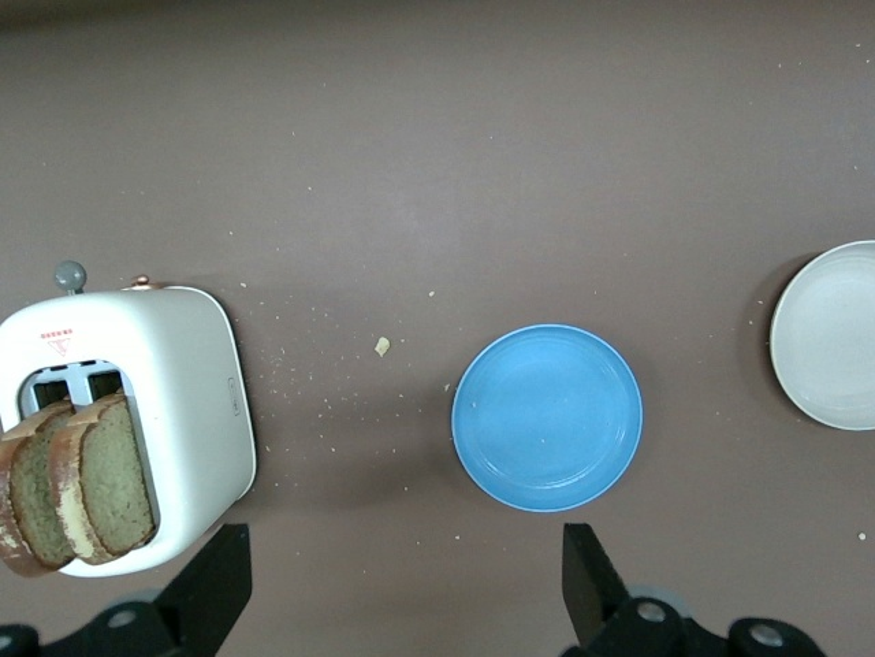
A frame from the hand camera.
For someone facing the lens head-on, which arm, right or left, could reach the toaster without crossing their body? -> right
In the camera image, if the gripper moves a little to the right, is it moving toward or away from the toaster? -> away from
